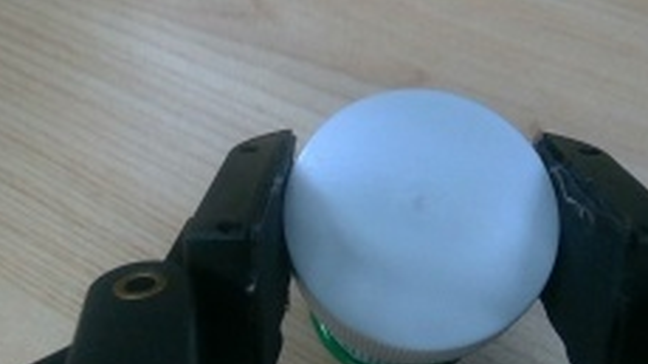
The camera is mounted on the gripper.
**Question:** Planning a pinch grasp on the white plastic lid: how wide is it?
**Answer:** 1.5 inches

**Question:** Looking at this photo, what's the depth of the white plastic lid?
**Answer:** 3.2 inches

